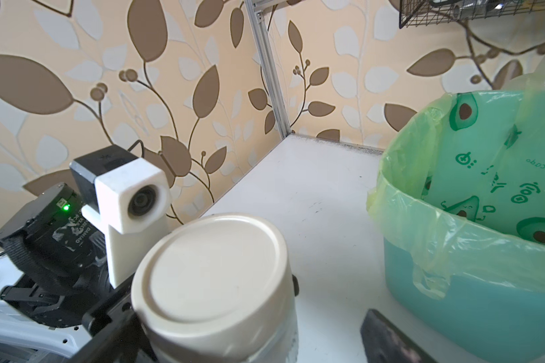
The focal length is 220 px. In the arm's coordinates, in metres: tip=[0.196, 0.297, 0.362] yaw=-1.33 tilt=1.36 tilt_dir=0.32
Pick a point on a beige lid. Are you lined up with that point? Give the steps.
Beige lid: at (212, 288)
Spot straight below the gripper: (248, 323)
Offset right in the image ≈ -0.014 m
Offset up in the image ≈ 0.013 m
Image right, in the arm's axes = (cos(yaw), sin(yaw)) = (cos(-1.33), sin(-1.33)) = (0.238, -0.971)
Image up, in the arm's axes = (-sin(yaw), cos(yaw)) = (0.971, 0.238)
Move = offset right × image right + offset up × image up = -0.014 × (0.238, -0.971) + 0.013 × (0.971, 0.238) = (0.009, 0.017) m
Goal = tip + move = (0.196, 0.297) + (0.009, 0.017) = (0.205, 0.314) m
Distance to move = √(0.009² + 0.017²) = 0.019 m
Lined up (within 0.02 m)? 0.019 < 0.02, so yes
